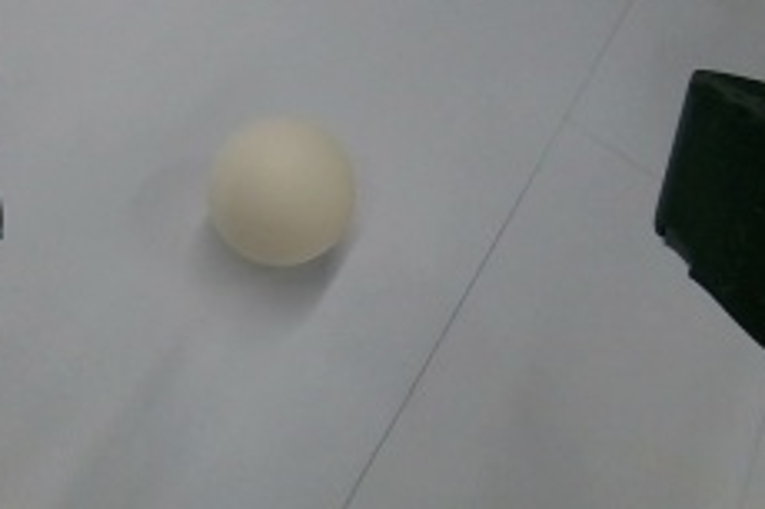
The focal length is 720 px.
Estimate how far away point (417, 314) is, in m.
0.21
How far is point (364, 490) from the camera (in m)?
0.18
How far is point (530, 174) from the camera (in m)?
0.24
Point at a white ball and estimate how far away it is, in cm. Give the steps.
Position in the image: (281, 181)
Edges: (282, 118), (282, 264)
Size in the image = 264 - 118 = 146 px
Physical size ≈ 3.8 cm
Depth = focal length * physical size / size in the image = 720 * 3.8 / 146 = 18.7 cm
